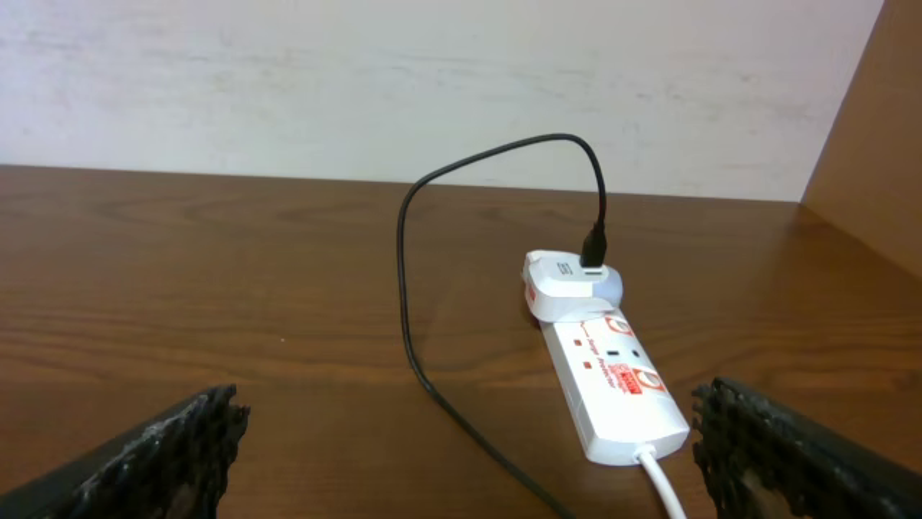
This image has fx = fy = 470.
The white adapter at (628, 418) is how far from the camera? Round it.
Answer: Maybe 27 cm.
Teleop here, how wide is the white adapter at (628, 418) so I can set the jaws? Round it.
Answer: Approximately 6 cm.
